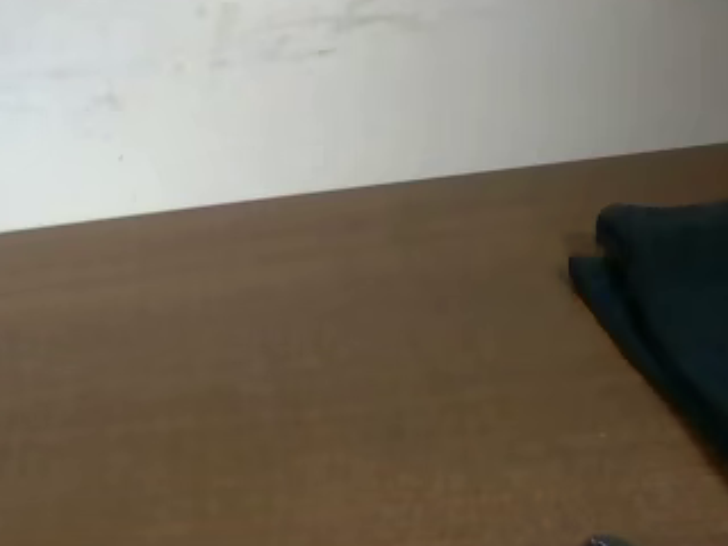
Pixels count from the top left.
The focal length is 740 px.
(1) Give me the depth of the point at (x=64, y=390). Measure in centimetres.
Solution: 40.0 centimetres
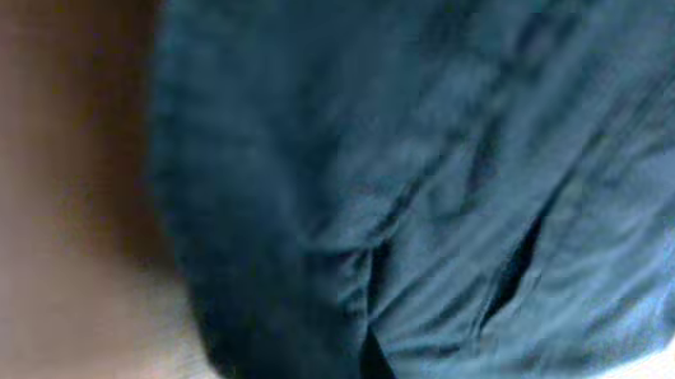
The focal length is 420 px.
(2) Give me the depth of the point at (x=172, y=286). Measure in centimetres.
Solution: 7.6 centimetres
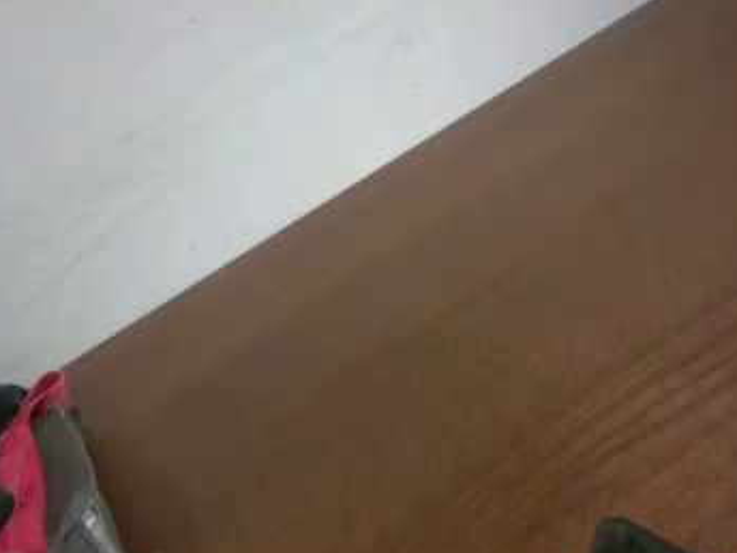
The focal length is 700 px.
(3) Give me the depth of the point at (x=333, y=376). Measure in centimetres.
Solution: 43.7 centimetres
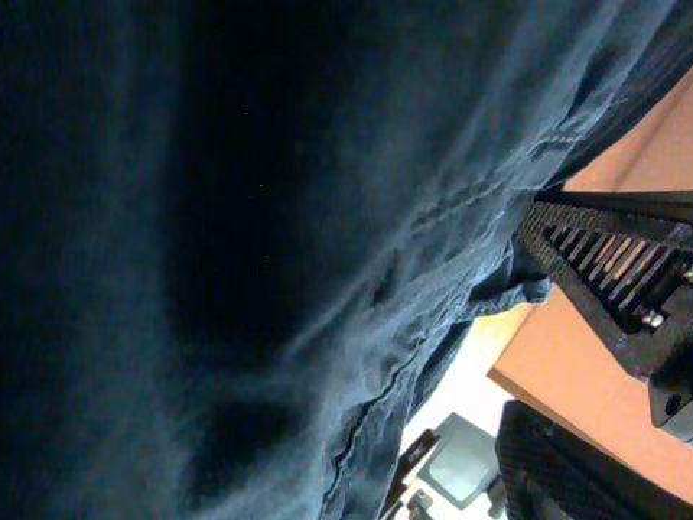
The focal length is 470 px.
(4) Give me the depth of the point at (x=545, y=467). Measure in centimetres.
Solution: 7.9 centimetres
